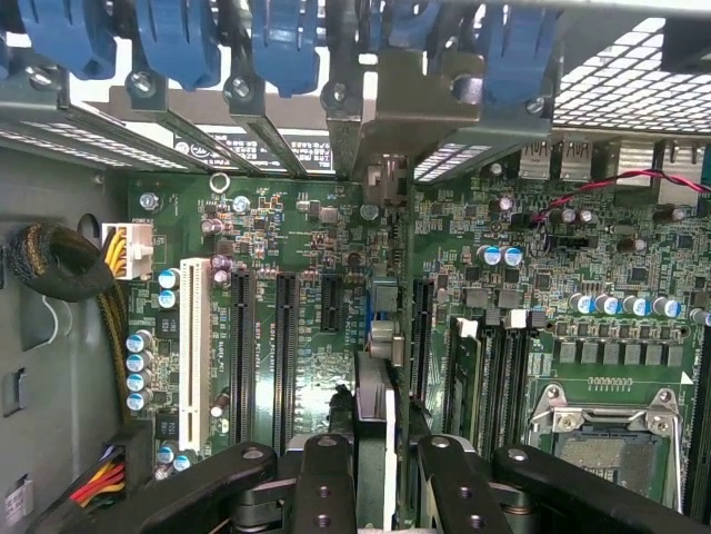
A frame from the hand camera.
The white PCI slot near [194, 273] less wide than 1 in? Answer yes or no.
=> yes
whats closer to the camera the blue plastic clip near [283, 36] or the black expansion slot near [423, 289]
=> the blue plastic clip
